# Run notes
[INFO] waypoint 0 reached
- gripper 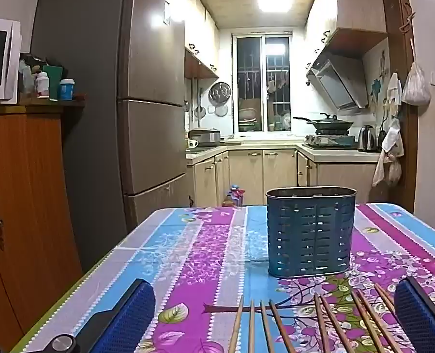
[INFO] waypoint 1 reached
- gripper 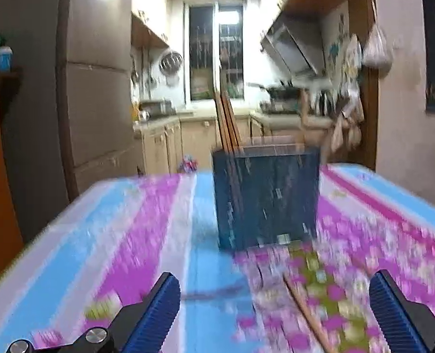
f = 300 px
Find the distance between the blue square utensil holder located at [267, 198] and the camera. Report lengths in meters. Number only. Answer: 0.38
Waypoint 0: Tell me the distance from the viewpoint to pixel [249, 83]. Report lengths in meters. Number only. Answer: 3.79
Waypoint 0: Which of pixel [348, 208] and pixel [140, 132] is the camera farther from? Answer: pixel [140, 132]
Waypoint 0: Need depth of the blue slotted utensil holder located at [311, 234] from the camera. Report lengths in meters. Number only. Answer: 0.45
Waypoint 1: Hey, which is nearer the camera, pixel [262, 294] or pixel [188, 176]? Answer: pixel [262, 294]
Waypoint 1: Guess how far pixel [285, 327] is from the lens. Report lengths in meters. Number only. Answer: 0.25
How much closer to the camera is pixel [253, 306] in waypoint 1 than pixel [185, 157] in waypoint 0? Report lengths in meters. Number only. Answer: 1.25
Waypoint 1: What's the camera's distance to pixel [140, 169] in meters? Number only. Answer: 1.89
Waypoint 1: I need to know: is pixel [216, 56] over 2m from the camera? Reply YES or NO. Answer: YES
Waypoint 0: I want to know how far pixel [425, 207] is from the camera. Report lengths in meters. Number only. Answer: 1.47
